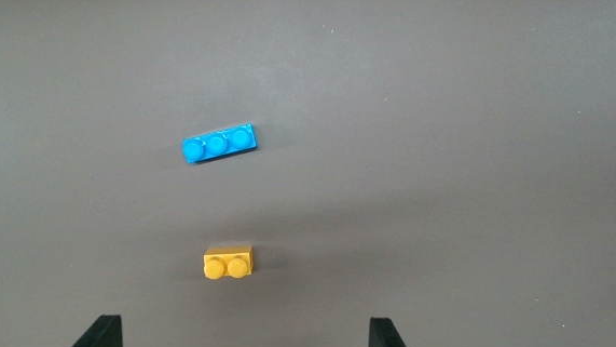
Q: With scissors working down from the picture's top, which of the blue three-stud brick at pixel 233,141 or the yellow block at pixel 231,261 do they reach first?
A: The blue three-stud brick.
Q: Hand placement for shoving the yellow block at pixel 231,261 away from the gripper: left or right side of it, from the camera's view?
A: Right.
